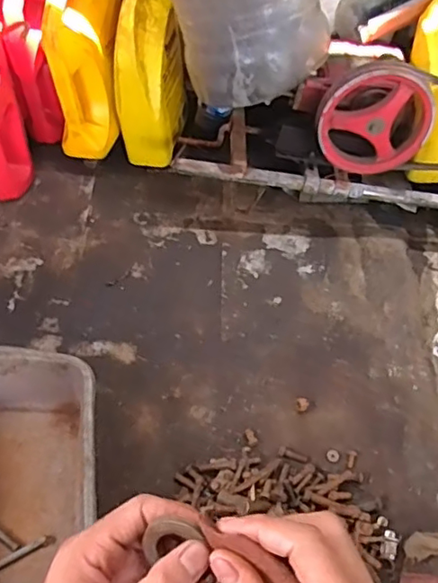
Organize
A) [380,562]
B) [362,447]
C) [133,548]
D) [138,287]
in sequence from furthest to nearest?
[138,287], [362,447], [380,562], [133,548]

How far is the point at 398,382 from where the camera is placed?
0.924m

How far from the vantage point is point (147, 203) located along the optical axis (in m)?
1.141

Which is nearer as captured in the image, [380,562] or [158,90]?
[380,562]

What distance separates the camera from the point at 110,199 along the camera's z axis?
1140mm

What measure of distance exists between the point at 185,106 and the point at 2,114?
39.8 cm

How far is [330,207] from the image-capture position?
1.151 m

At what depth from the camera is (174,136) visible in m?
1.181

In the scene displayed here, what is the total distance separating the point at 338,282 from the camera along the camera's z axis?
41.48 inches

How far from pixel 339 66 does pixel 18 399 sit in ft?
2.488

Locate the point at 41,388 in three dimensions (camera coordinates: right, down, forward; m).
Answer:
(-0.266, 0.146, 0.840)

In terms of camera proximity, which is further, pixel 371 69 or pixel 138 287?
pixel 138 287

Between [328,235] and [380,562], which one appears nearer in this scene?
[380,562]

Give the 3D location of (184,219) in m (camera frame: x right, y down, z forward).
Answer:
(-0.067, -0.141, 1.124)

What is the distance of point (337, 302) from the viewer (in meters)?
1.027

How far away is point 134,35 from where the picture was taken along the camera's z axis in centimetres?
98.6

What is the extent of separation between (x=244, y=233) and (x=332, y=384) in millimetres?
348

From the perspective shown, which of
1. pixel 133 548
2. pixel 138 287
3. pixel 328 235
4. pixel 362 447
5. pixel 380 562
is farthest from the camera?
pixel 328 235

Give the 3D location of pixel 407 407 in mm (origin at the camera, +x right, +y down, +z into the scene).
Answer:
(305, 188, 901)

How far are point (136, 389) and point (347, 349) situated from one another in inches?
14.35

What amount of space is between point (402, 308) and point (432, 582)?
45.8 cm

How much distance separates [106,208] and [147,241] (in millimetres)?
115

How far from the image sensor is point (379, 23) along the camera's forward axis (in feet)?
3.228
